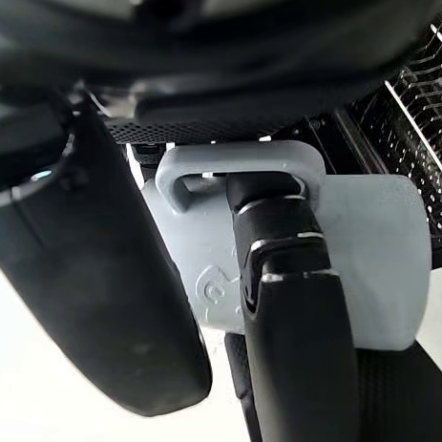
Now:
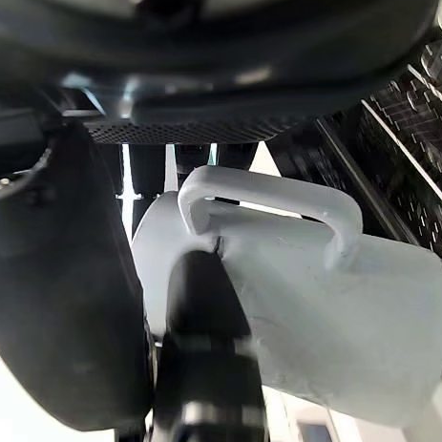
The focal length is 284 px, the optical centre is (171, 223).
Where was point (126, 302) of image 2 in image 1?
on the gripper
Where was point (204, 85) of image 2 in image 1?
on the gripper
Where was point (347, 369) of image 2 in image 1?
hidden
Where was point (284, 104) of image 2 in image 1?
on the gripper
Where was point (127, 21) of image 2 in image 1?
on the gripper
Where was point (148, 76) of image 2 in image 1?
on the gripper
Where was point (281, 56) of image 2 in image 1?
on the gripper
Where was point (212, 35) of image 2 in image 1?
on the gripper
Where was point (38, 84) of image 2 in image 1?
on the gripper
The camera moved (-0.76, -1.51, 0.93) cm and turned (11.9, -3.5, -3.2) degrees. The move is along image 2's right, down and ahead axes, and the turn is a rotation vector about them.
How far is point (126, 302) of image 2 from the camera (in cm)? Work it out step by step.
Same point in image 1: it moves with the camera, so can't triangulate
Estimated depth ≈ 6.1 cm
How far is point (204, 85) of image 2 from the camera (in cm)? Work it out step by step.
Same point in image 1: it moves with the camera, so can't triangulate
Estimated depth ≈ 4.9 cm
